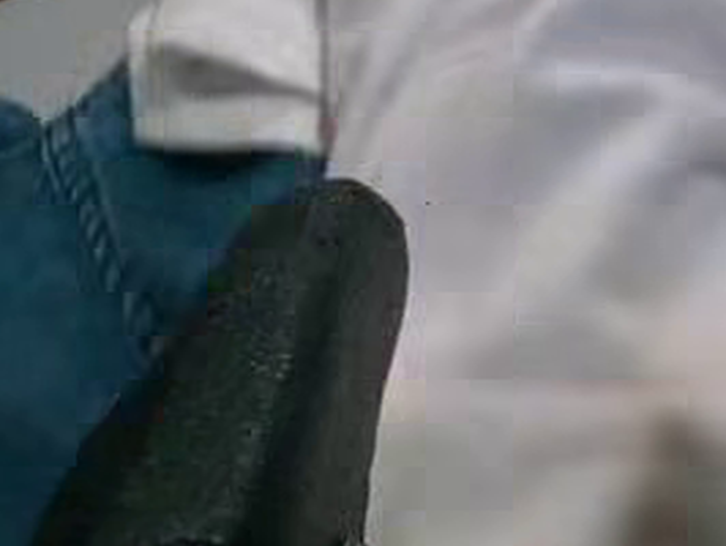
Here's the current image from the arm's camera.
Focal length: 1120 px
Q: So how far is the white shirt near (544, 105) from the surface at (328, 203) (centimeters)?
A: 7.3 cm.
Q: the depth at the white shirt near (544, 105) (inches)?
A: 6.3 in.
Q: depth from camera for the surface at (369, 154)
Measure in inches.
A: 6.7 in.
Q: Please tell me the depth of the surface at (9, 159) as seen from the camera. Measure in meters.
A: 0.262 m.
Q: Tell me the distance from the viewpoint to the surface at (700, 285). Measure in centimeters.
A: 15.8 cm.
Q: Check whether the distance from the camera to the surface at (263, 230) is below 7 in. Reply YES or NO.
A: YES.
